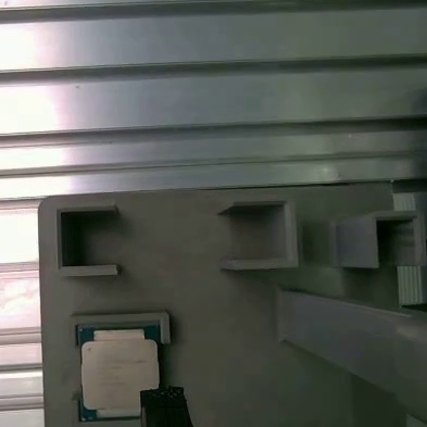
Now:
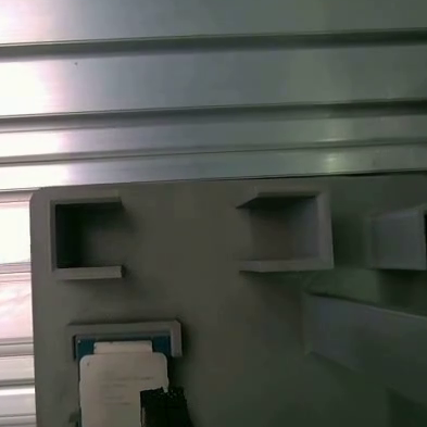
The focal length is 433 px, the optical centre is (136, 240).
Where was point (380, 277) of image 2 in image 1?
[344, 274]
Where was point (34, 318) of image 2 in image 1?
[41, 310]
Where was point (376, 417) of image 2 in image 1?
[341, 397]
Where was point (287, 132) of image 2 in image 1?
[264, 146]
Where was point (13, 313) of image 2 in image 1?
[23, 306]
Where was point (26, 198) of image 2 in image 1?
[35, 205]
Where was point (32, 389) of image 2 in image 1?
[40, 373]
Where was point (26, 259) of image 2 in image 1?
[35, 258]
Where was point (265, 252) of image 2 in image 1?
[244, 253]
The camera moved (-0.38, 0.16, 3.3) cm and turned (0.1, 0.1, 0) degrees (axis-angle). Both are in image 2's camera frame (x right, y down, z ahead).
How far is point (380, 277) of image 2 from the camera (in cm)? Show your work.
In image 1: (344, 274)
Lens distortion: small
Without the rotation = (344, 274) rotated by (-0.1, -0.1, 0) degrees = (343, 275)
Shift in x = 343 − 380 = -37 px
Pixels from centre = 343 − 136 = 207 px
Depth = (focal length × move right − pixels from centre × move ahead) ÷ shift = (433 × (-0.38) − 207 × 3.3) ÷ (-37) = (-164.54 − 683.1) ÷ (-37) = -847.64 ÷ (-37) = 22.9 cm
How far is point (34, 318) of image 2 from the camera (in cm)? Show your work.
In image 1: (41, 310)
Lens distortion: small
Without the rotation = (41, 310) rotated by (-0.1, -0.1, 0) degrees = (40, 311)
Shift in y = 311 − 318 = -7 px, too small to triangulate
Depth ≈ 22.4 cm
